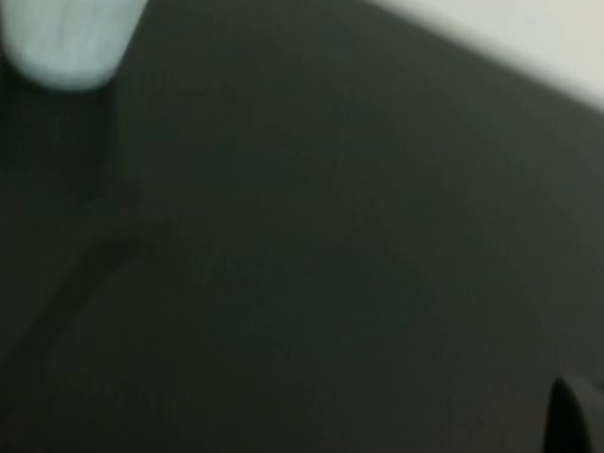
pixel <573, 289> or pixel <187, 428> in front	Pixel <187, 428>.
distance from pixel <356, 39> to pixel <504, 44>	14.8 cm.
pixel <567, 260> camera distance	44.7 cm.
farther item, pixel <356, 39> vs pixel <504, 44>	Pixel <504, 44>.
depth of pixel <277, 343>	32.8 cm.
